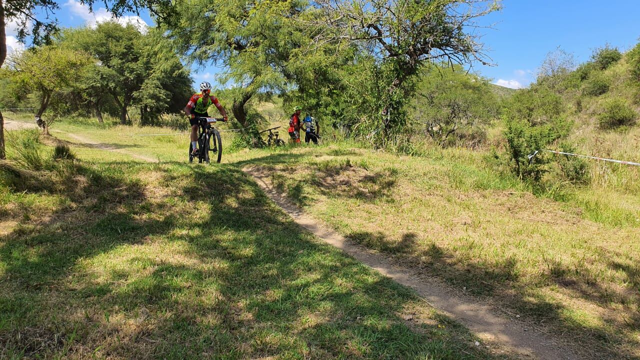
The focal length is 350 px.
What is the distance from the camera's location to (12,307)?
8.70ft

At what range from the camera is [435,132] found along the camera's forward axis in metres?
19.7

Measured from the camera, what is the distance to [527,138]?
8367 millimetres

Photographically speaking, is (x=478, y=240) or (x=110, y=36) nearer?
(x=478, y=240)

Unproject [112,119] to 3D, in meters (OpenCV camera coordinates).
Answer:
(-21.80, -6.38, 36.94)

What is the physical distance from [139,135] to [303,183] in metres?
16.0

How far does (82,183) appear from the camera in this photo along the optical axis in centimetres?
546

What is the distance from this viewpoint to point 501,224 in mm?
6059

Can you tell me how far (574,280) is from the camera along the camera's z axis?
171 inches

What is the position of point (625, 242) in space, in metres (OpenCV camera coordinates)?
(4.79, 0.98, 5.52)

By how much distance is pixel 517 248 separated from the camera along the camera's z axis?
5.12 m

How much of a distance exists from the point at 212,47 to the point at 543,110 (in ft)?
66.3

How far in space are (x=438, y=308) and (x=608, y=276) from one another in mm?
2531

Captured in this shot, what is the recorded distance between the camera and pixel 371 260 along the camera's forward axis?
484 centimetres

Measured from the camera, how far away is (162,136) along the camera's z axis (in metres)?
18.4

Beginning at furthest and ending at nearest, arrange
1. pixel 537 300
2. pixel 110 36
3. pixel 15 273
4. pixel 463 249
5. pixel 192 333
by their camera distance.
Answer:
pixel 110 36 > pixel 463 249 > pixel 537 300 > pixel 15 273 > pixel 192 333

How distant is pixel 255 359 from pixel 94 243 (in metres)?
2.80

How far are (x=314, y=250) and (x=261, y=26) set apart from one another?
1412cm

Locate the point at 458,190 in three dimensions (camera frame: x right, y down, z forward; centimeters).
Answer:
(300, 23, 764)

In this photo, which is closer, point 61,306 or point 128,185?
point 61,306

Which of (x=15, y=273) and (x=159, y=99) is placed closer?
(x=15, y=273)

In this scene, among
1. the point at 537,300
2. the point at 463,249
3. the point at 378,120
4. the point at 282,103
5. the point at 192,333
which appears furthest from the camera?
the point at 282,103

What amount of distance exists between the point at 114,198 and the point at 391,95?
831 centimetres
